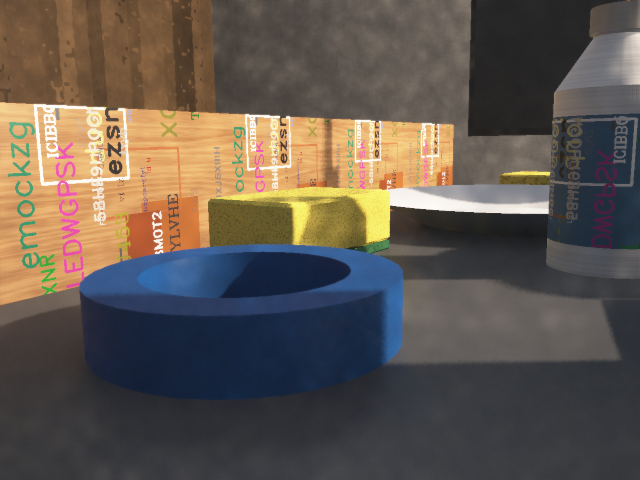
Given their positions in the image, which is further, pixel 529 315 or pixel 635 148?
pixel 635 148

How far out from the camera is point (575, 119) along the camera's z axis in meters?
0.30

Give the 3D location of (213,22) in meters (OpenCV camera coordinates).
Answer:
(-0.731, -1.492, 4.050)

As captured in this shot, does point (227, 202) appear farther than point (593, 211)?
Yes

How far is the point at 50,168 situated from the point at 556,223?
55.2 centimetres

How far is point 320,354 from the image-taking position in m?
0.17

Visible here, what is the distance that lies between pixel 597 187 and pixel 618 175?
0.036 ft

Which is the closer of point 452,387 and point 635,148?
point 452,387

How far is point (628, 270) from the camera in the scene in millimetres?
295

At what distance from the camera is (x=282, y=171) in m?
1.03

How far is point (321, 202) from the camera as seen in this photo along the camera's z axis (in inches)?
12.77

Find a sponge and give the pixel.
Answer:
(303,218)

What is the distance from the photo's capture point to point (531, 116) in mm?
995

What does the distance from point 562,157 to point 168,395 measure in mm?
238

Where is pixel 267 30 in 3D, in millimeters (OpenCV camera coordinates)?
(-344, -1373, 3870)

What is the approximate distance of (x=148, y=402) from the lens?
162 mm

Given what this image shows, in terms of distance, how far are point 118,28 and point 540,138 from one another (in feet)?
7.94

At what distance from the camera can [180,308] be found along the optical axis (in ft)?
0.55
